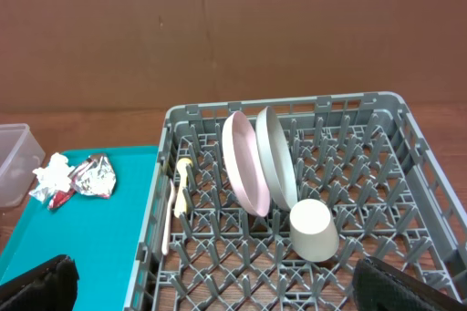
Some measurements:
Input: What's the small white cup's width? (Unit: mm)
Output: 68 mm
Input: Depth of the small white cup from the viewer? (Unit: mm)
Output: 415 mm
